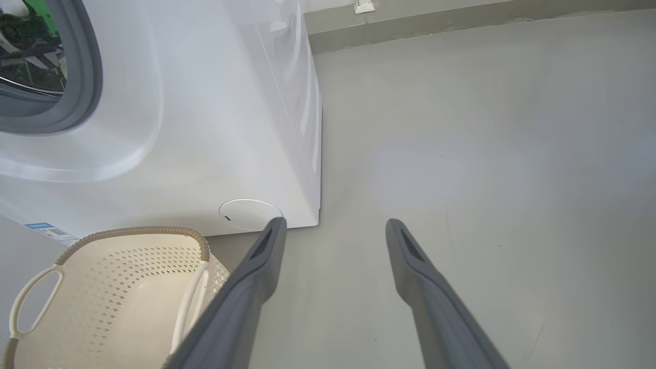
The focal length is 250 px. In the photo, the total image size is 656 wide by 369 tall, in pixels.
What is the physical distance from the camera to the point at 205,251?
1.093ft

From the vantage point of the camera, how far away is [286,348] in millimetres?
375

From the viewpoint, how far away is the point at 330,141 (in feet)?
2.041

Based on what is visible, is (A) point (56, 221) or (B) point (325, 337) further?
(A) point (56, 221)

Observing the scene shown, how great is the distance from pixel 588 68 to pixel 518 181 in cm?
45.0

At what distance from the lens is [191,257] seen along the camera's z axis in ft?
1.398

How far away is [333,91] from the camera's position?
751mm

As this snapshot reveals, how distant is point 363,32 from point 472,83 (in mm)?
407

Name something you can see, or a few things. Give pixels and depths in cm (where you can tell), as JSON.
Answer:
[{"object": "blue label", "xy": [46, 231]}, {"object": "round white cap", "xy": [250, 214], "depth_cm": 44.3}]

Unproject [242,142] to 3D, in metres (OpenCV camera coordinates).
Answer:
(-0.103, -0.049, 0.301)

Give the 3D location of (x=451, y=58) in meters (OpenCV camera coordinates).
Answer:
(0.372, -0.377, 0.742)

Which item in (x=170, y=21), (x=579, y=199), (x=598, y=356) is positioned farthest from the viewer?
(x=579, y=199)

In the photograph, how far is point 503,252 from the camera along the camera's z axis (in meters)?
0.394

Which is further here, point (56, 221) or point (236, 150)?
point (56, 221)

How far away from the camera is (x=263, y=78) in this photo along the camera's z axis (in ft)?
0.845

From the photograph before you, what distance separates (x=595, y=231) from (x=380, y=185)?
0.358 metres

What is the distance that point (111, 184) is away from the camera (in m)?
0.361

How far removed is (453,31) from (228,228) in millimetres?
933
